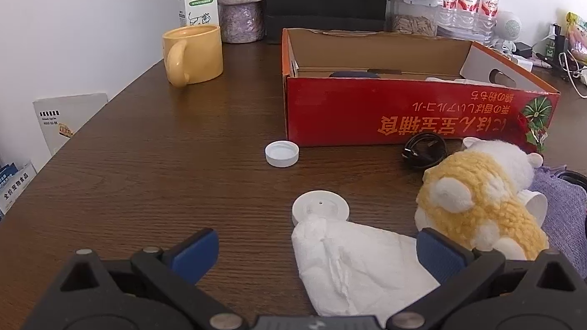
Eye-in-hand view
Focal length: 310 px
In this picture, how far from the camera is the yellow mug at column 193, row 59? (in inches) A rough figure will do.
16
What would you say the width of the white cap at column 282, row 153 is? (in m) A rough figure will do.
0.03
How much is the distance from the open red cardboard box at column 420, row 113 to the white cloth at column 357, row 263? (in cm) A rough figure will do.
17
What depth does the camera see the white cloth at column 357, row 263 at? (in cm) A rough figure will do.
17
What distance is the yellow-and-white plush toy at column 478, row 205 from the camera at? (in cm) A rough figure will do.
15
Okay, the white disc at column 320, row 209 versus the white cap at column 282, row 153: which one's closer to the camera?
white disc
